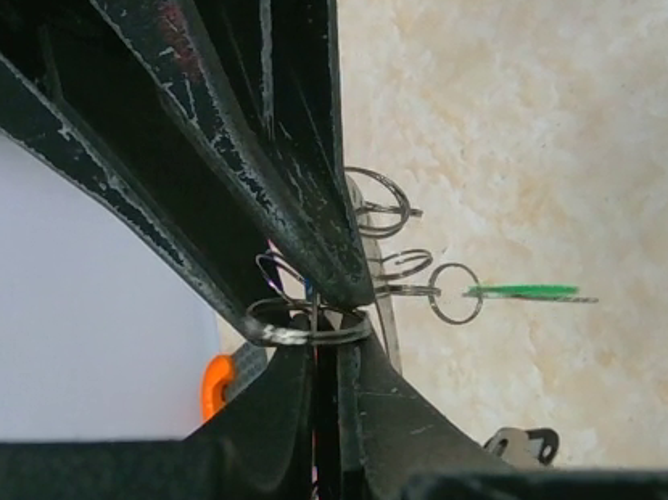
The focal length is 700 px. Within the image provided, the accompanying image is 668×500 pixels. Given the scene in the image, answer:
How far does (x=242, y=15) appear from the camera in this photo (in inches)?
5.27

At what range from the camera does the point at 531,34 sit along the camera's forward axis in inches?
20.73

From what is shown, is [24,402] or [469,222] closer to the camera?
[469,222]

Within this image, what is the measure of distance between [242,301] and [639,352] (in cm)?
37.0

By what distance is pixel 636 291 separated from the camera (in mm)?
440

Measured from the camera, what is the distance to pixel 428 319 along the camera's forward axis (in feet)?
1.94

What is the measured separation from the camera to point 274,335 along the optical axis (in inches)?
5.15

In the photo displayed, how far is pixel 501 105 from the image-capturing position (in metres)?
0.54

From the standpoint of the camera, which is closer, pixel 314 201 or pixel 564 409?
pixel 314 201

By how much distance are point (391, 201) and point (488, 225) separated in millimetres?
120

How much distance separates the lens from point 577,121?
1.598ft

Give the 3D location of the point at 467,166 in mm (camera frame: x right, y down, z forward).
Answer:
(110, -69, 569)

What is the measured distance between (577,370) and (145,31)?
42.7cm

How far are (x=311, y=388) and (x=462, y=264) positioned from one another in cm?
47.1

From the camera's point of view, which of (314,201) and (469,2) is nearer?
(314,201)

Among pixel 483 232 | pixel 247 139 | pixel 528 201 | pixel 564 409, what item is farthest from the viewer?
pixel 483 232

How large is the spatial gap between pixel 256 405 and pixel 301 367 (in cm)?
1.5

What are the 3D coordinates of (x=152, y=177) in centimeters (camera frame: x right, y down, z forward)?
(-3.4, -1.4, 12.9)

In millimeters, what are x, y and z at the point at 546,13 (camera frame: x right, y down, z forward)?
(159, -177, 517)

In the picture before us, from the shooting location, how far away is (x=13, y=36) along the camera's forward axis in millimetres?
116

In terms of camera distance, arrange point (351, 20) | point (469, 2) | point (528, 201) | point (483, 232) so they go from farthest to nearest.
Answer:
point (351, 20), point (469, 2), point (483, 232), point (528, 201)

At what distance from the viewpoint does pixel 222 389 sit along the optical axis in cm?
84.4

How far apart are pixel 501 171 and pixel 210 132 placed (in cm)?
44.9
